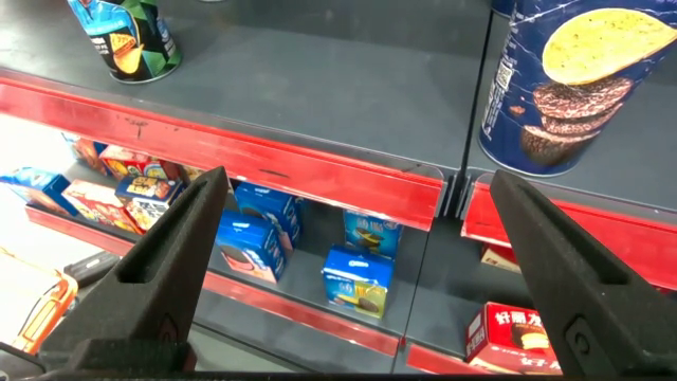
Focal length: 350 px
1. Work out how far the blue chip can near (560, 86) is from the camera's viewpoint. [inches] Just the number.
7.2
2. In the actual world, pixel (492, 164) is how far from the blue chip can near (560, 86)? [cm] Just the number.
6.9
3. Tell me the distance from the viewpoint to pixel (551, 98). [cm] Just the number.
19.0
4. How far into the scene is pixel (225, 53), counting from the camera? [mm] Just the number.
351
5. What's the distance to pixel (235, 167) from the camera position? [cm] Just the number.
29.5
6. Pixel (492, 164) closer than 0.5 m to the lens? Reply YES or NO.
YES.
